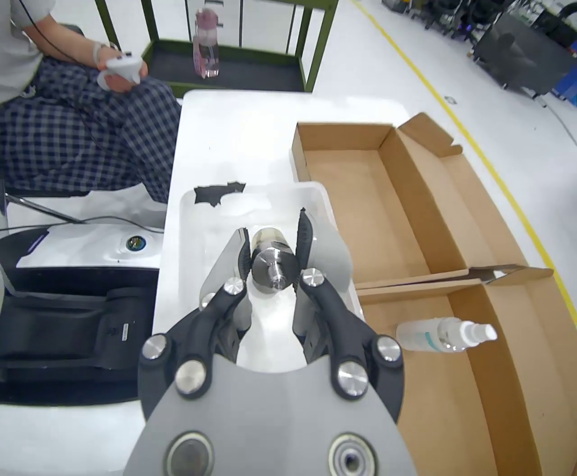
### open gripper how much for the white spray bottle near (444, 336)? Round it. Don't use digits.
Four centimetres.

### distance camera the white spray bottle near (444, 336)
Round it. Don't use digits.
Twenty-three centimetres.

